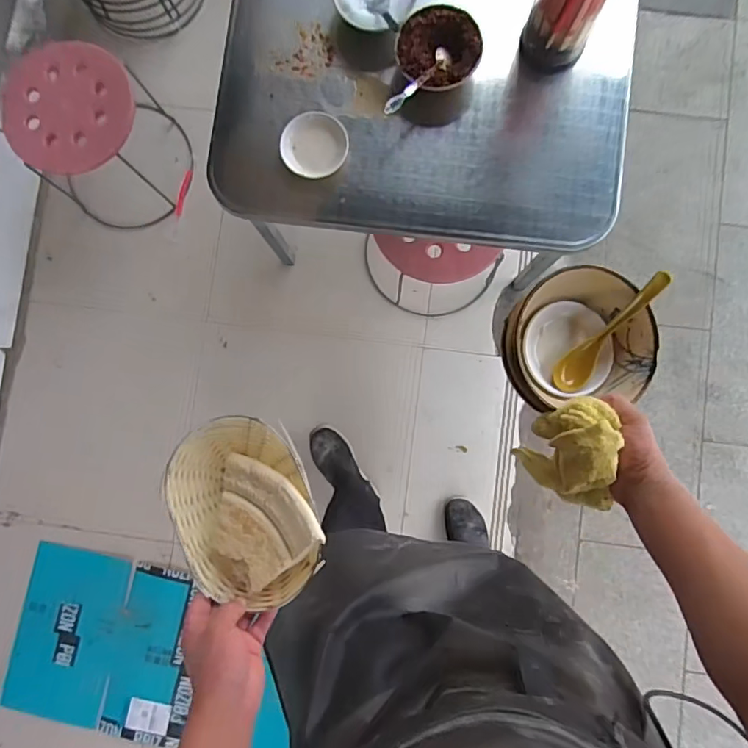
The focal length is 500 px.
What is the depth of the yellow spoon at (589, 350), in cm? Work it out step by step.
Edges: (657, 272), (557, 390)
Actual span parallel to the image plane ≈ 17.8 cm
Span in pixels = √((657 - 557)² + (390 - 272)²) = 155 px
Distance = focal length × actual span / span in pixels = 500 × 17.8 / 155 = 57.4 cm
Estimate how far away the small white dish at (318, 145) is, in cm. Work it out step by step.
Edges: (278, 146), (349, 146)
Actual span parallel to the image plane ≈ 11.7 cm
Span in pixels = 349 - 278 = 71 px
Distance = focal length × actual span / span in pixels = 500 × 11.7 / 71 = 82.4 cm
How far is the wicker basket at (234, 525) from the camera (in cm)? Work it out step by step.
Edges: (212, 420), (279, 608)
Actual span parallel to the image plane ≈ 22.2 cm
Span in pixels = √((279 - 212)² + (608 - 420)²) = 200 px
Distance = focal length × actual span / span in pixels = 500 × 22.2 / 200 = 55.5 cm
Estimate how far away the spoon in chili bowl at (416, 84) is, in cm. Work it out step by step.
Edges: (447, 51), (386, 115)
Actual span parallel to the image plane ≈ 14.0 cm
Span in pixels = √((447 - 386)² + (115 - 51)²) = 88 px
Distance = focal length × actual span / span in pixels = 500 × 14.0 / 88 = 79.5 cm
